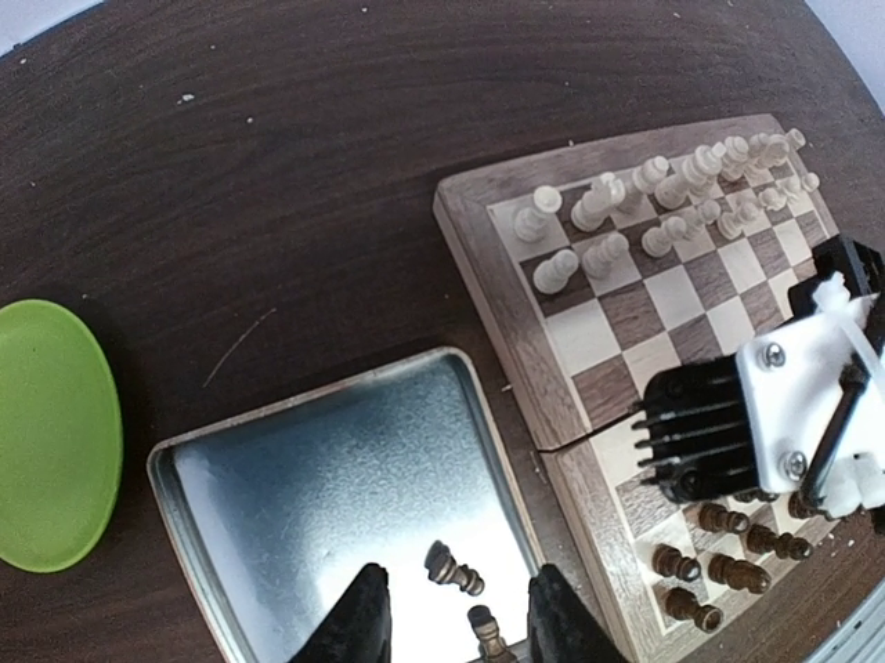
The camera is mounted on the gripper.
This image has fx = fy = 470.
Forward distance along the gripper's pointing direction, fingertips to the silver tray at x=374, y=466? Report lengths in millimeters. Digits only. 110
how far r the fingers from the green dish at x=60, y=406
Report lengths in millimeters. Digits only. 241
aim check on the silver tray, tolerance 42 mm no
